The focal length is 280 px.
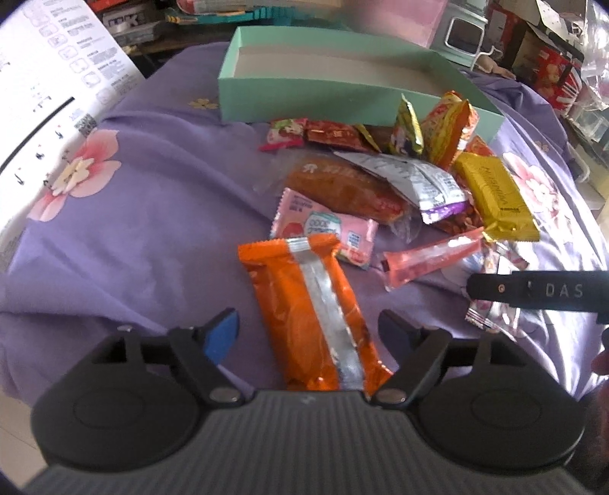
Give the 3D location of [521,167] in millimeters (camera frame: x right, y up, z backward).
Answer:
(335, 123, -339)

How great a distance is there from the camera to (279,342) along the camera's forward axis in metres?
0.145

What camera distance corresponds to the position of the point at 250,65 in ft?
1.258

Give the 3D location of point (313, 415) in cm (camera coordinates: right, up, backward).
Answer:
(0.1, -3.7, -5.5)

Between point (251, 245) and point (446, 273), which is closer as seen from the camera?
point (251, 245)

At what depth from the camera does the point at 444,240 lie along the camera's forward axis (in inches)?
8.44

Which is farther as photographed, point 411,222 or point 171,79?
point 171,79

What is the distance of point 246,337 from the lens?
6.68 inches

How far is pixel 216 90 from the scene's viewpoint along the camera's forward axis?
338 mm

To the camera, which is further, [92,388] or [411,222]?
[411,222]

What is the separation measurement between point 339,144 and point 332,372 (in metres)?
0.213

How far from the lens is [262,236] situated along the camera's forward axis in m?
0.212

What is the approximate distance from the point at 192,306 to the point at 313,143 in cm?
19.1

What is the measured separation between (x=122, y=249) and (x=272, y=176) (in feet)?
0.443

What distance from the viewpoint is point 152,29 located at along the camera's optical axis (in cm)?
42.2

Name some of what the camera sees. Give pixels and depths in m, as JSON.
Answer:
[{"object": "silver packet", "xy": [414, 182], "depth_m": 0.191}]

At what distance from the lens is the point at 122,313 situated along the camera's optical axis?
0.160 meters

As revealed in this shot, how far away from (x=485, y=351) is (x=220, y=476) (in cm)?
8.4
